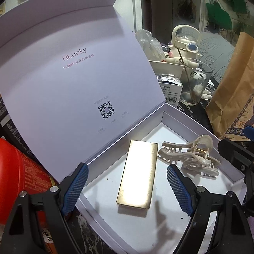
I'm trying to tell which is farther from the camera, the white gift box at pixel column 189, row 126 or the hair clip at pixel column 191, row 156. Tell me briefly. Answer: The white gift box is more distant.
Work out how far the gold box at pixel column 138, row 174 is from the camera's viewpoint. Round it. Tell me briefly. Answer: It's 0.15 meters away.
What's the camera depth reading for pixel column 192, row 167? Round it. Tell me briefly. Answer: I'd estimate 0.17 meters.
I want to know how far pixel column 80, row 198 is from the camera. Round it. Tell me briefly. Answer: Maybe 0.14 meters.
